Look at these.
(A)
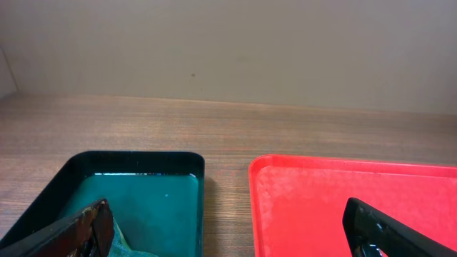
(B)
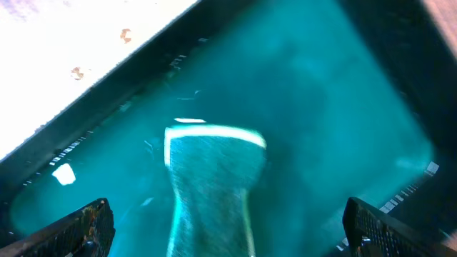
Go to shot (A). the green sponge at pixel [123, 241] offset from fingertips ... 11.6 centimetres left; 15.1 centimetres down; 10.2 centimetres forward
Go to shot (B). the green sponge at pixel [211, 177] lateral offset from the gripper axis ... 1.1 centimetres left
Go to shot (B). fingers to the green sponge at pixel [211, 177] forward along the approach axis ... 5.1 centimetres
